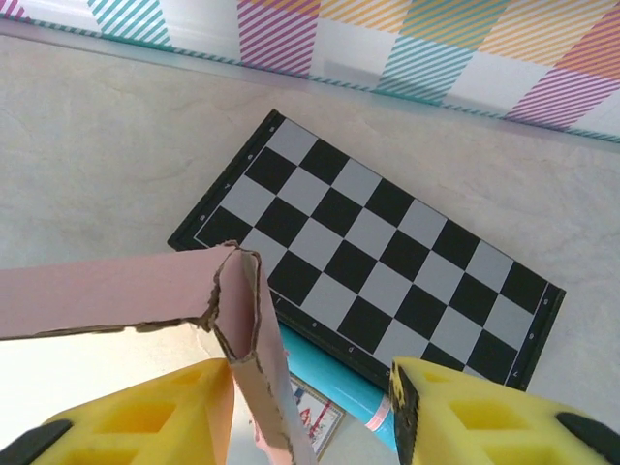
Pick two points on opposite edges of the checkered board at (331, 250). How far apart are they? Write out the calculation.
Actual size ≈ 35.3 cm
Opposite edges: (219, 179), (530, 376)
Apparent size = sqrt((530 - 219)^2 + (376 - 179)^2) = 368 px
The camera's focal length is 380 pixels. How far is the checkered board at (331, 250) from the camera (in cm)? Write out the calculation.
Distance from the camera = focal length * actual size / apparent size = 380 * 35.3 / 368 = 36.5 cm
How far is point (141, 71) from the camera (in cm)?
45.0
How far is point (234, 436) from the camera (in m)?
0.353
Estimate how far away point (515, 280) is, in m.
0.381
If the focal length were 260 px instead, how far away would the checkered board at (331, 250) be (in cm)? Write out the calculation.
Distance from the camera = focal length * actual size / apparent size = 260 * 35.3 / 368 = 24.9 cm
